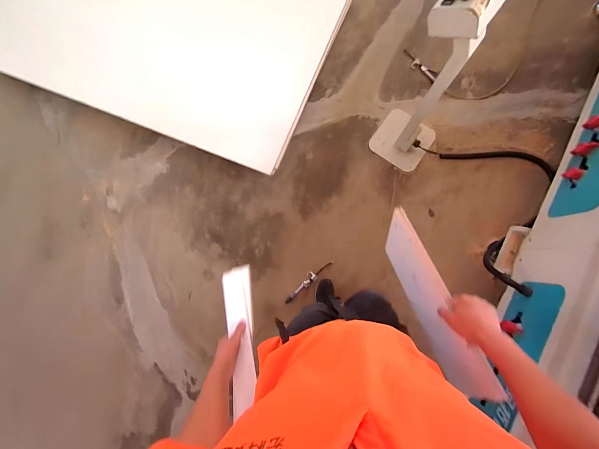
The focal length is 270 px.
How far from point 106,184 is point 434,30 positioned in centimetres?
174.8

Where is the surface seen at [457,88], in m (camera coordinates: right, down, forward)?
(0.889, -0.761, 1.517)

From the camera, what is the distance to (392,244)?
0.850m

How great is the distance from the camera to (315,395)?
304 mm

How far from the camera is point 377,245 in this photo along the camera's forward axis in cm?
150.7

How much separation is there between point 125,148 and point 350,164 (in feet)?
4.392

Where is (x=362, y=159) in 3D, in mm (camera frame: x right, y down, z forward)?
(355, -366, 1533)

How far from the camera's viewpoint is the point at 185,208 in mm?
1563

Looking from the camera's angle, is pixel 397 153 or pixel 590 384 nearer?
pixel 590 384

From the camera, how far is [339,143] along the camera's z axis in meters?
1.552

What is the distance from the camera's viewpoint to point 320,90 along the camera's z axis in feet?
5.245

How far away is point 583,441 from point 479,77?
1742 millimetres

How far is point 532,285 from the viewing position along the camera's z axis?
1.159 m

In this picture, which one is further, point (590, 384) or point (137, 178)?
point (137, 178)

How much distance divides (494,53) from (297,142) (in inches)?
47.17

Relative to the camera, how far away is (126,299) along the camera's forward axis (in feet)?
4.934

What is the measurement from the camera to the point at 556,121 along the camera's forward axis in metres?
1.504

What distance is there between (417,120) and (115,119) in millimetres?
1731

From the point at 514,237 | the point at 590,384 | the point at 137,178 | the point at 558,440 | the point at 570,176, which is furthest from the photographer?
the point at 137,178

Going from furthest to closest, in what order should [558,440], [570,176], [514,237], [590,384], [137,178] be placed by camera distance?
[137,178]
[514,237]
[570,176]
[590,384]
[558,440]

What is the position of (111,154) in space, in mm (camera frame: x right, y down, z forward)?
(-1127, -417, 1618)

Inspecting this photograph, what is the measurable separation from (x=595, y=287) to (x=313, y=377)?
116.5cm
